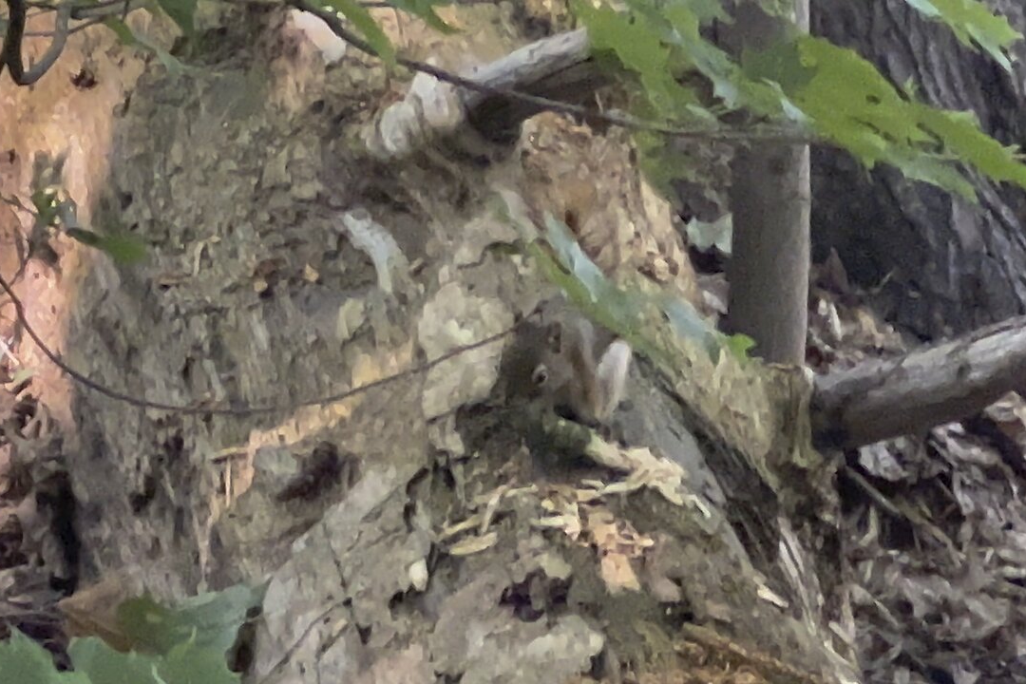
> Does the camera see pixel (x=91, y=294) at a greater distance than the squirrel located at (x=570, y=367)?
yes
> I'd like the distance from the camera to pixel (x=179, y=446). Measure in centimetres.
144 cm
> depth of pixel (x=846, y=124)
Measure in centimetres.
101 cm
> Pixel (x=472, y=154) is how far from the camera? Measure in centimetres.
147 cm
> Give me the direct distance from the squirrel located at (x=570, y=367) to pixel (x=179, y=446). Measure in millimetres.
369 mm
